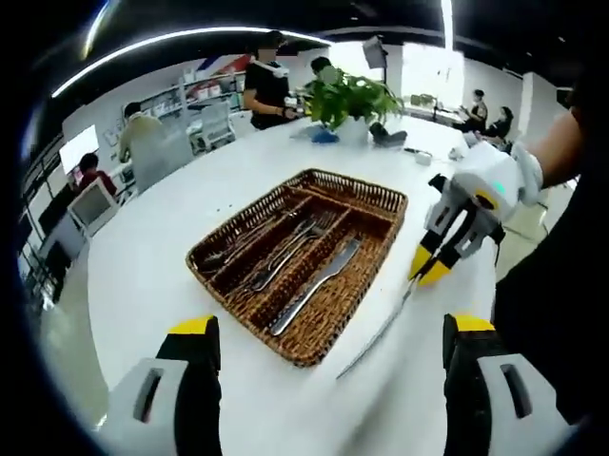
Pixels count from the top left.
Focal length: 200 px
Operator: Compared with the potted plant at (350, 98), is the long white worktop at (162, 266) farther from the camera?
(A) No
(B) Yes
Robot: A
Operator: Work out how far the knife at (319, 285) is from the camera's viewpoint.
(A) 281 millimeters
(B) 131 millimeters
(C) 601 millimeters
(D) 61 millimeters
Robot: A
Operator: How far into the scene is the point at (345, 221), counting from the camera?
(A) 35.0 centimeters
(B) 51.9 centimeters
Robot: A
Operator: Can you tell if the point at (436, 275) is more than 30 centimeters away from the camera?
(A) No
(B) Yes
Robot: A
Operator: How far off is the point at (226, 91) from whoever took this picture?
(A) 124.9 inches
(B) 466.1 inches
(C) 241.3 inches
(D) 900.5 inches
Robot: A
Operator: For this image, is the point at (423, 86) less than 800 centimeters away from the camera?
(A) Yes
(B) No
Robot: A
